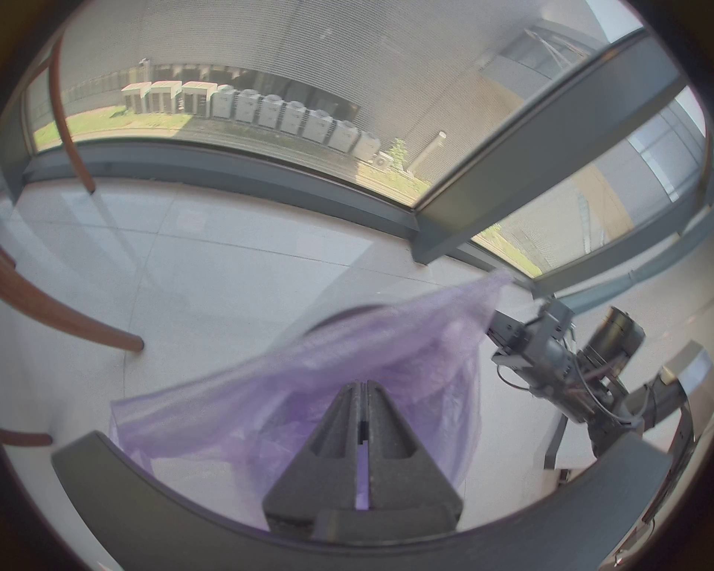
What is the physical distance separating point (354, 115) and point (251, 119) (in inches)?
8.72

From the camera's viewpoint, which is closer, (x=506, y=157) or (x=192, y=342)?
(x=192, y=342)

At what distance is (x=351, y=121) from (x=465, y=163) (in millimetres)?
306

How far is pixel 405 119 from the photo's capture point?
0.336 m

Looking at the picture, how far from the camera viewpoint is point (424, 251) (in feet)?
1.740

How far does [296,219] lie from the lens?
0.425m

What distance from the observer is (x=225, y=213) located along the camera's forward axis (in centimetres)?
34.3

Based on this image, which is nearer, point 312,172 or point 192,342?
point 192,342

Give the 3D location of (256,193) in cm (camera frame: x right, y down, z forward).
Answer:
(-22.5, -20.8, 38.0)

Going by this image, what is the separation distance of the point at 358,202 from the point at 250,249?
288 mm

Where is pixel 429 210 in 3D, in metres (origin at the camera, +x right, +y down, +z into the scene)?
(0.213, -0.222, 0.526)

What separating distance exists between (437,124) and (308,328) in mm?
527

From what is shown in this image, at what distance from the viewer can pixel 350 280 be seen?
1.439 feet

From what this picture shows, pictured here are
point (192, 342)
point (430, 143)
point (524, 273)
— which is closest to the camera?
point (192, 342)

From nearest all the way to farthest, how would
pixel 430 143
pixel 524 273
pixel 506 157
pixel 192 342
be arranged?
pixel 192 342 → pixel 506 157 → pixel 430 143 → pixel 524 273

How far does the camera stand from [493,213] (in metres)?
0.365

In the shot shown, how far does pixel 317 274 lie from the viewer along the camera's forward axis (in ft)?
1.322

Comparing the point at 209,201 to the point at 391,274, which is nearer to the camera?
the point at 209,201

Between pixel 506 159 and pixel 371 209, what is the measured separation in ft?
1.161

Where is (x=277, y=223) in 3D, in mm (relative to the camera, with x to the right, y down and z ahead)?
(-173, -137, 397)

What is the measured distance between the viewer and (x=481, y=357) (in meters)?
0.612

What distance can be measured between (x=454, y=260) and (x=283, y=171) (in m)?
0.665

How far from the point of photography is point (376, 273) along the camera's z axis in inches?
19.09
